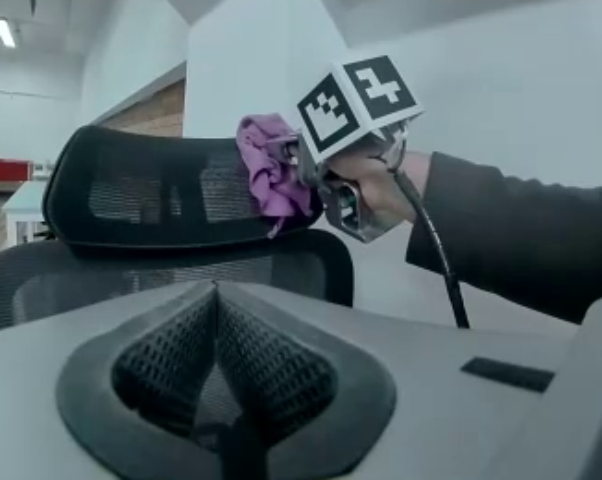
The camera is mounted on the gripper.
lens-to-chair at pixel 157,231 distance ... 323 mm
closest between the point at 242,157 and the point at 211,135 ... the point at 242,157
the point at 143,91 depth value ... 1144 mm
